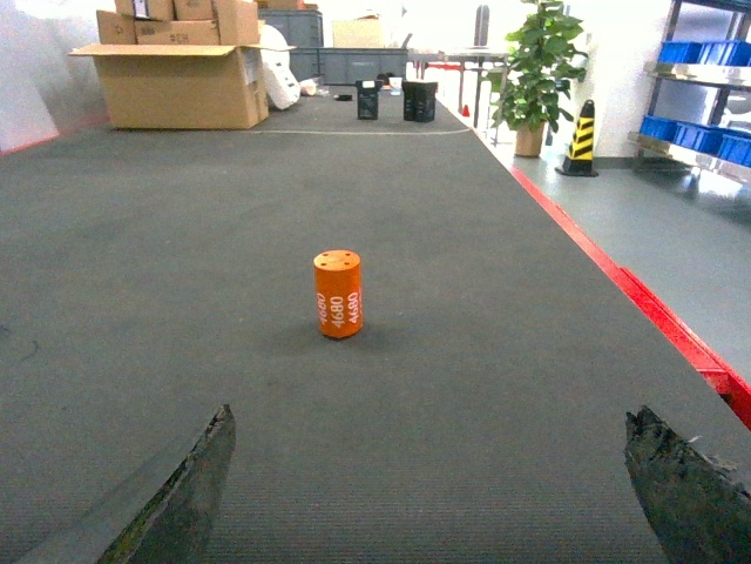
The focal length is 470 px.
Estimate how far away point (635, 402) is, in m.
0.390
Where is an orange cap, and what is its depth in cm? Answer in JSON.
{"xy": [339, 293], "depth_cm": 44.1}
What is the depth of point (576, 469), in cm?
33.2
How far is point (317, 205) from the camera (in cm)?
84.8
